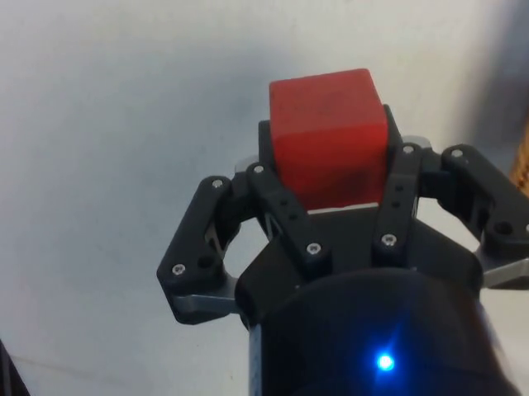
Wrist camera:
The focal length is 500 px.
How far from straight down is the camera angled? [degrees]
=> ~38°
